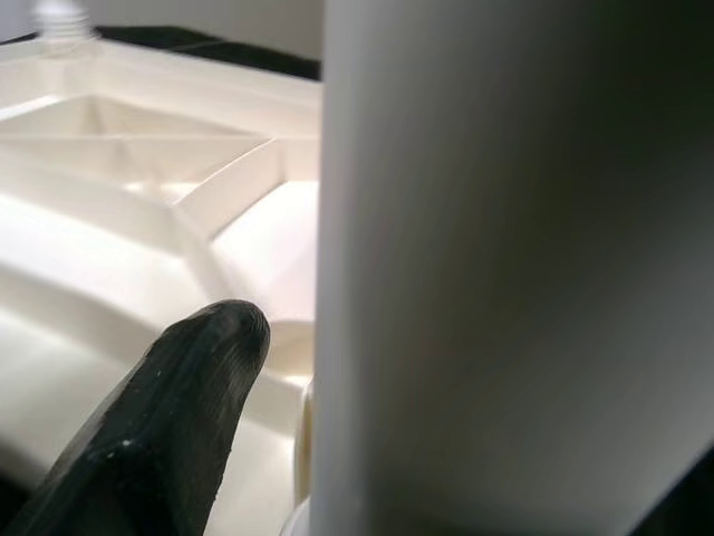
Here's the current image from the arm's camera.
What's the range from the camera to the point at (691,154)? approximately 4.6 centimeters
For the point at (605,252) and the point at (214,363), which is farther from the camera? the point at (214,363)
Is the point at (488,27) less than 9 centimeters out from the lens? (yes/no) yes
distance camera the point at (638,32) approximately 4.2 centimeters
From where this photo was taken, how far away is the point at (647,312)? approximately 5.3 centimeters
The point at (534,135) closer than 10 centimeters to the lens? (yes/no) yes
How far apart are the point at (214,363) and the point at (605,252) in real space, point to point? approximately 5.9 centimeters
